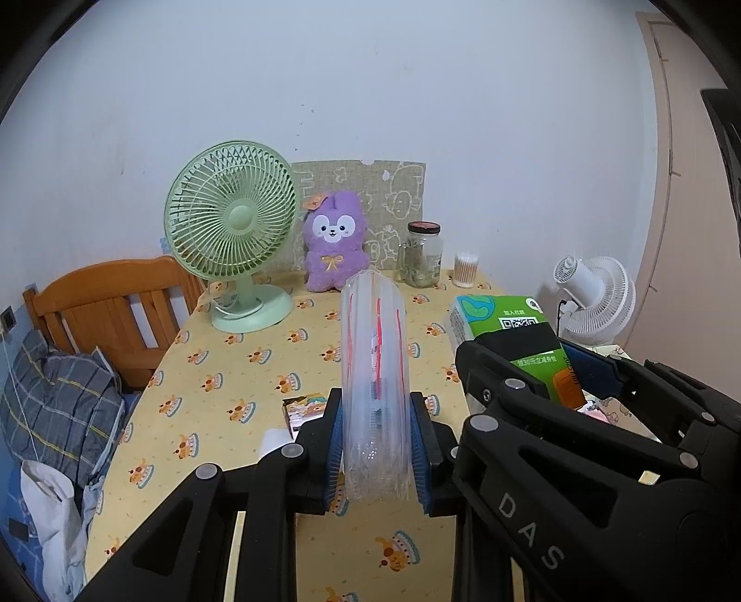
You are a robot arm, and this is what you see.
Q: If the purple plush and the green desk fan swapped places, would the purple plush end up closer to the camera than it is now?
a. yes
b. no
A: a
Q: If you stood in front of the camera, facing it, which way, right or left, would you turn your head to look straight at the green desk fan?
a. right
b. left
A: a
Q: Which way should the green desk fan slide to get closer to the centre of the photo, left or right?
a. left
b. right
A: b
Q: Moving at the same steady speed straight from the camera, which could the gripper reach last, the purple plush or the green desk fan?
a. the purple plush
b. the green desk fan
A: a
